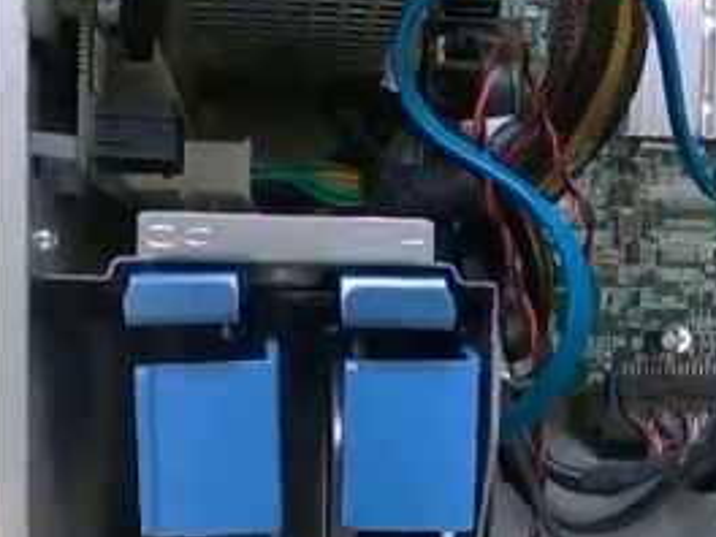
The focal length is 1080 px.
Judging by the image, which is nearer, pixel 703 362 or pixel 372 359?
pixel 372 359

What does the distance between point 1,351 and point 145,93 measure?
58 mm

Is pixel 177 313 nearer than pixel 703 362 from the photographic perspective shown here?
Yes

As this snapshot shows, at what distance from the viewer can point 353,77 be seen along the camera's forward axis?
0.274m

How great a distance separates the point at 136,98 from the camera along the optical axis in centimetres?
18.3

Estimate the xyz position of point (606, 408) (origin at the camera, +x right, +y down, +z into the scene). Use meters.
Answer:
(0.071, 0.040, 0.304)

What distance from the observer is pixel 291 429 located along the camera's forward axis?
171 millimetres

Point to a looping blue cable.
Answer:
(579, 299)

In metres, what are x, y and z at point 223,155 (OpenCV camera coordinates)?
(-0.025, -0.021, 0.207)

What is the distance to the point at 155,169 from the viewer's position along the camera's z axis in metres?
0.182

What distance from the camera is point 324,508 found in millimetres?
169

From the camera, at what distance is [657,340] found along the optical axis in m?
0.303

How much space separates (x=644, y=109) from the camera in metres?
0.304

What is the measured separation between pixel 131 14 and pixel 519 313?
9.4cm

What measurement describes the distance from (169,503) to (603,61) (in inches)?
5.60

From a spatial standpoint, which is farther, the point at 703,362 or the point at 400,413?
the point at 703,362

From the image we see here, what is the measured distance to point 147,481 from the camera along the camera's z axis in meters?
0.155
